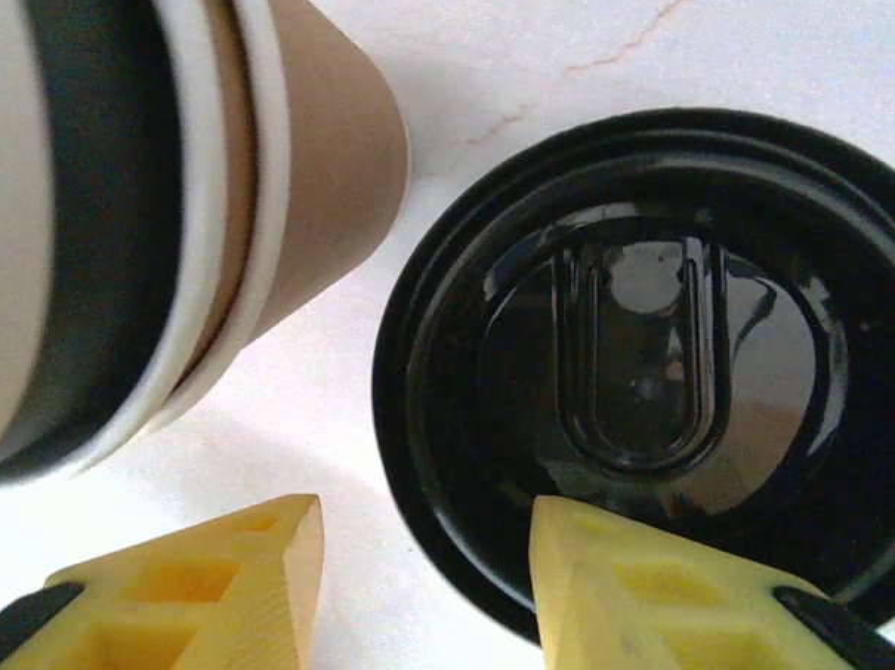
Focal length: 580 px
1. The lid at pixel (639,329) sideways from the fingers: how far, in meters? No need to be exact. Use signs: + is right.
0.04
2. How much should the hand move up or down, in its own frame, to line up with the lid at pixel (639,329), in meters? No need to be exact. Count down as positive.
-0.02
